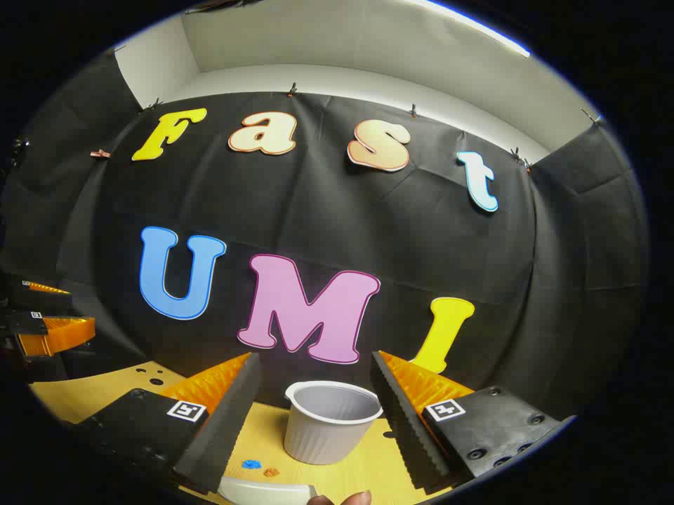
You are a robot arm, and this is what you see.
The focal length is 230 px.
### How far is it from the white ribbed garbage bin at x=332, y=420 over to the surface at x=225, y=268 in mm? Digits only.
536

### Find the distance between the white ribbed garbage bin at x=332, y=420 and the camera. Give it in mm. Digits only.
314

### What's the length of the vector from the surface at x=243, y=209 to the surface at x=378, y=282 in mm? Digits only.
464

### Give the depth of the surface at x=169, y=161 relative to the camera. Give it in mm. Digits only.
636

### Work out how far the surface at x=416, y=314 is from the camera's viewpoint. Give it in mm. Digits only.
610

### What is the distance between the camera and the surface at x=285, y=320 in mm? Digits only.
591

